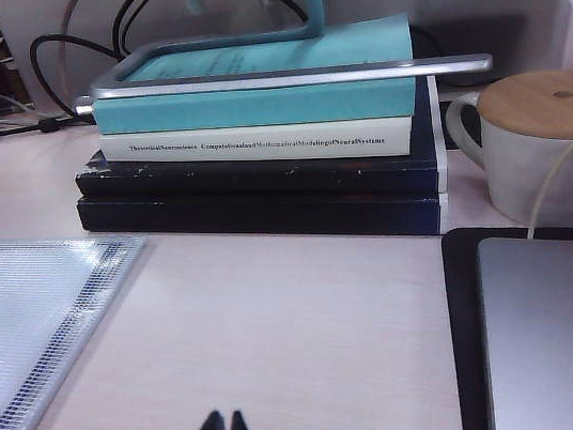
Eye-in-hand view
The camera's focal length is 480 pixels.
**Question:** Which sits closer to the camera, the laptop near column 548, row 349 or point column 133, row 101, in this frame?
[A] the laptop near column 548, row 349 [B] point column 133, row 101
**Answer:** A

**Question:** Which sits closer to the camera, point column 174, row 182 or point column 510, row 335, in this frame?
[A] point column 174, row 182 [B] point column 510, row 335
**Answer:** B

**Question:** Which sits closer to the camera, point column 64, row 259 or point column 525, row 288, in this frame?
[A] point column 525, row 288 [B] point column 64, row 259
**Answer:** A

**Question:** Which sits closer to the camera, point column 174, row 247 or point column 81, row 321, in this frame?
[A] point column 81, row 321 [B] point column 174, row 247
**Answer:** A

